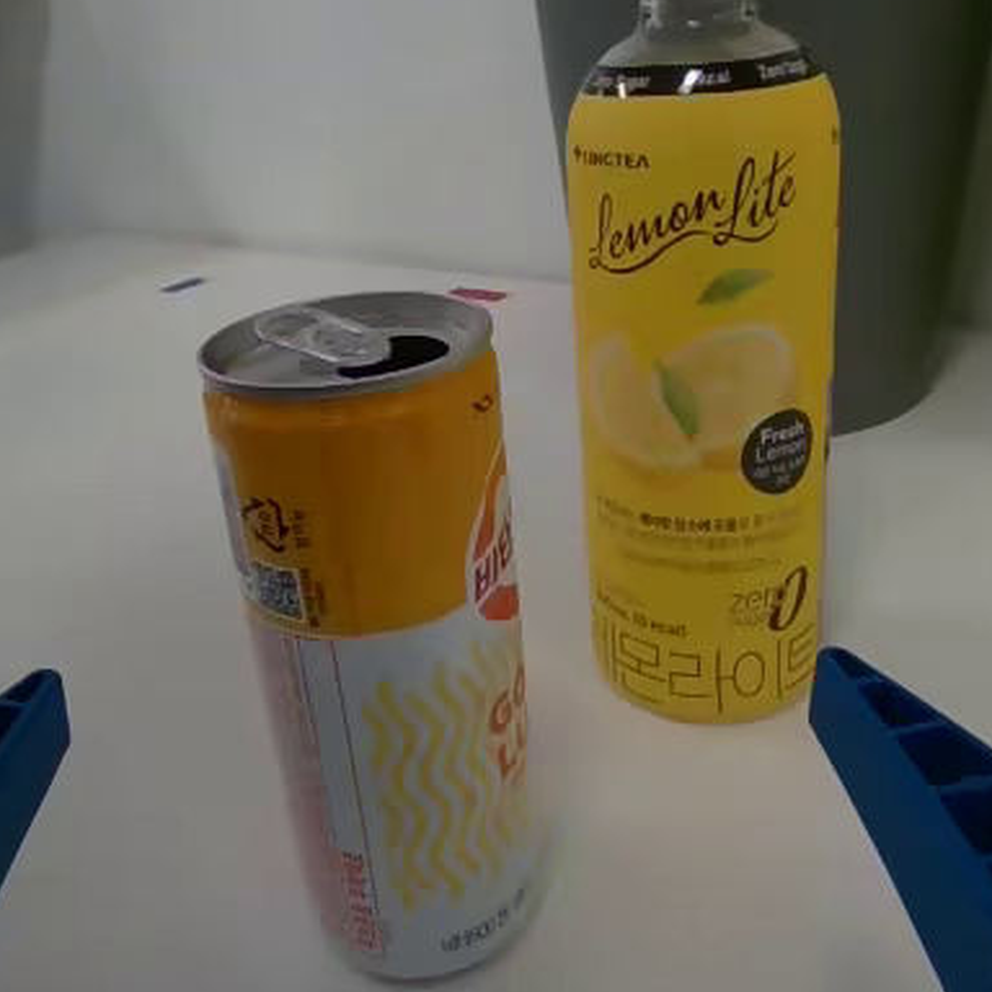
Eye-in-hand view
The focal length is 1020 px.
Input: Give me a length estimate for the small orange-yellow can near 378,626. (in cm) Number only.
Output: 13.8
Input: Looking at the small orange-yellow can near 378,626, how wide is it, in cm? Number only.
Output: 5.0
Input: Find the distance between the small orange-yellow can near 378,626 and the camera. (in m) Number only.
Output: 0.171
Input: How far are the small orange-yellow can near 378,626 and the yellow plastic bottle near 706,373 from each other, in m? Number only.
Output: 0.103
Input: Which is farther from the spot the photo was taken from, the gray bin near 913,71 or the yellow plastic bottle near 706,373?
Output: gray bin
